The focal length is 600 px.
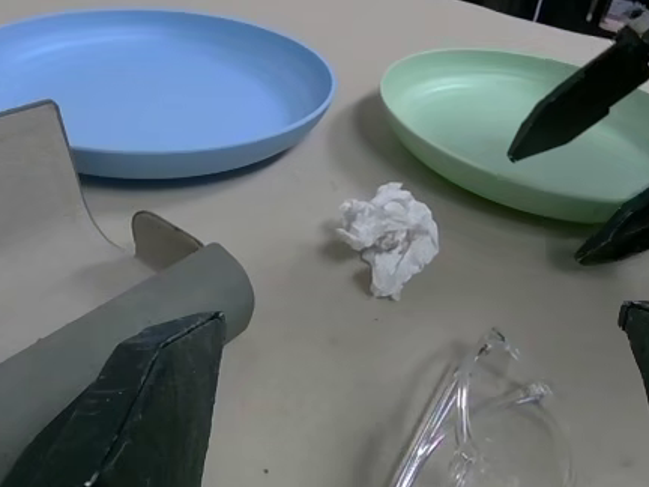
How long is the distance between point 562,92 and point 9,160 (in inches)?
8.52

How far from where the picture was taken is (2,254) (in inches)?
8.24

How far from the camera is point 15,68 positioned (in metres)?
0.331

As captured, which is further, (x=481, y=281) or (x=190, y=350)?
(x=481, y=281)

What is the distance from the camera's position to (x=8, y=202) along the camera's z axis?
0.201m

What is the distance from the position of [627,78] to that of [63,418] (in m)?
0.256

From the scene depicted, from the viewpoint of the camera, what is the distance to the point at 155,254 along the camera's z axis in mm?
210

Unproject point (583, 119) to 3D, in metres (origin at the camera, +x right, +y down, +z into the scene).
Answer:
(0.116, -0.056, 0.262)

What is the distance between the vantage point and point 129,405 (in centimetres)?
6.9

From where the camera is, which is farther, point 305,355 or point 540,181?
point 540,181

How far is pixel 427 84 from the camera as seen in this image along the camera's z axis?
0.366 metres

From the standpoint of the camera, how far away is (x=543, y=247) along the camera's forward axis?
25.8 cm

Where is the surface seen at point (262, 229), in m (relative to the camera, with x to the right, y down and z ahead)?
(-0.026, -0.006, 0.251)

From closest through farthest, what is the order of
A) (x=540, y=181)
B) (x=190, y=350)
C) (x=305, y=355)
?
(x=190, y=350) < (x=305, y=355) < (x=540, y=181)

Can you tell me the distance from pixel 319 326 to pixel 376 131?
0.154m

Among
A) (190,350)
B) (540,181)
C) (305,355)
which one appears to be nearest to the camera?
(190,350)

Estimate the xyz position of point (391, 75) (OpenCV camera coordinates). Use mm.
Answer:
(38, -94, 336)

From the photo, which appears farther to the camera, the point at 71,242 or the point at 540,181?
the point at 540,181

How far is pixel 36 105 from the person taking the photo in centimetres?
19.6

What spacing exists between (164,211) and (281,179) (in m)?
0.057

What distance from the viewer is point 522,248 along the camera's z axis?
25.7cm

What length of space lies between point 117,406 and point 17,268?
0.167m

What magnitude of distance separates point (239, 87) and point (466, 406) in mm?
238
